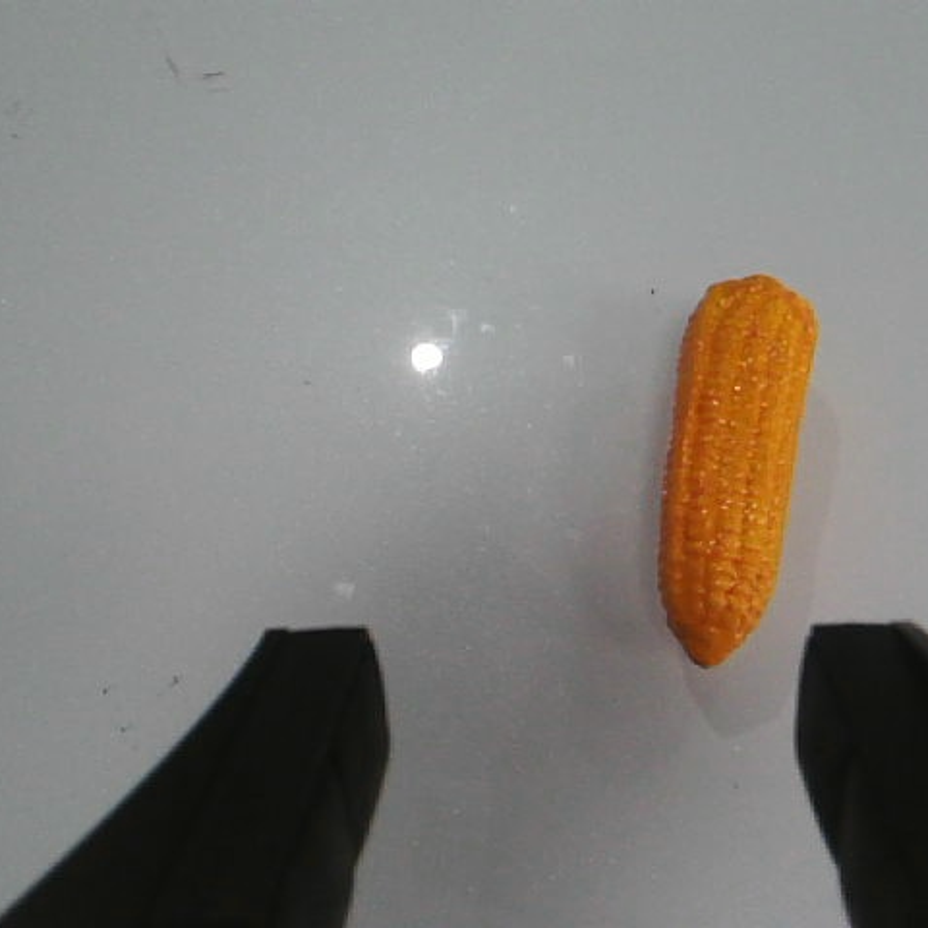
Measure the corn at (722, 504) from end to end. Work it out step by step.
Real size ≈ 13.4 cm
Opposite edges: (697, 662), (760, 275)
Apparent size = √((760 − 697)² + (662 − 275)²) = 392 px
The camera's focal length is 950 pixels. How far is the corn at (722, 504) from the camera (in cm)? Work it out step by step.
Depth = focal length × real size / apparent size = 950 × 13.4 / 392 = 32.5 cm
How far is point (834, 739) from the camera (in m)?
0.101
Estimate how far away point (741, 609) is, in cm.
29.2
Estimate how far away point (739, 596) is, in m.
0.291
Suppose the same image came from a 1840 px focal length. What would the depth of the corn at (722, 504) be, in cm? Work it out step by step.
Depth = focal length × real size / apparent size = 1840 × 13.4 / 392 = 62.9 cm
